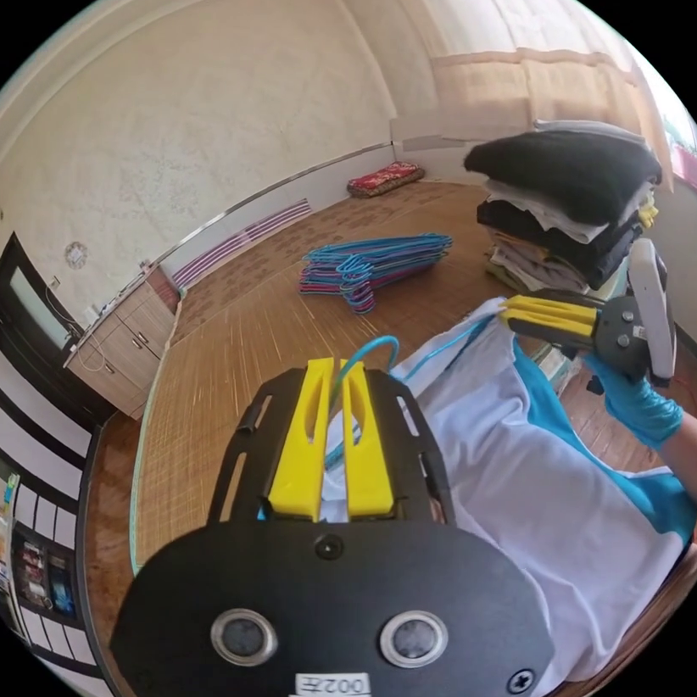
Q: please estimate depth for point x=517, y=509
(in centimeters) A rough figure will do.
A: 22 cm or so.
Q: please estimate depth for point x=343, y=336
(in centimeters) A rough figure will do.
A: 59 cm or so.
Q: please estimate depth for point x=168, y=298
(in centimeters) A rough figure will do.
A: 142 cm or so.
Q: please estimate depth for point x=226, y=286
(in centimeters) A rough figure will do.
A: 128 cm or so.
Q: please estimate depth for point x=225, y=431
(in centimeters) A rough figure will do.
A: 50 cm or so.
